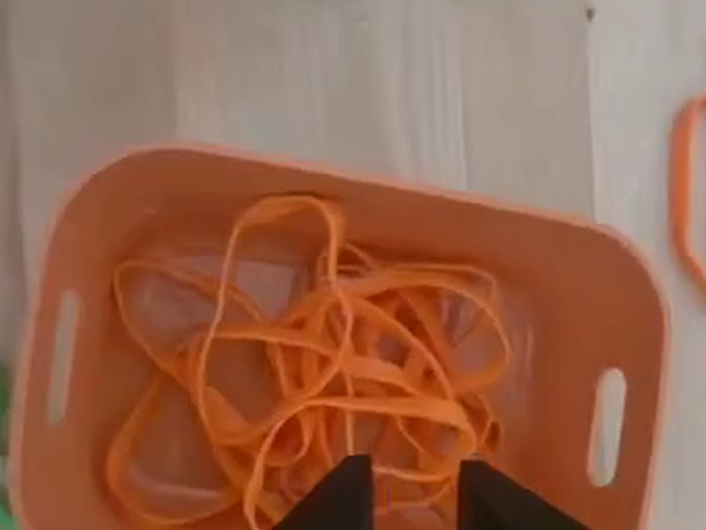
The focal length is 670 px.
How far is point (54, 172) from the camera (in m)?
0.199
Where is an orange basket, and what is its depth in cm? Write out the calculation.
Location: (85, 489)
Endpoints: (28, 351), (655, 430)
Apparent size = √((655 − 28)² + (430 − 351)²) = 632 px
Actual size ≈ 15.6 cm
Distance from the camera = focal length × actual size / apparent size = 670 × 15.6 / 632 = 16.5 cm
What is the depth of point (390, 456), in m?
0.211
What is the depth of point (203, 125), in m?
0.207
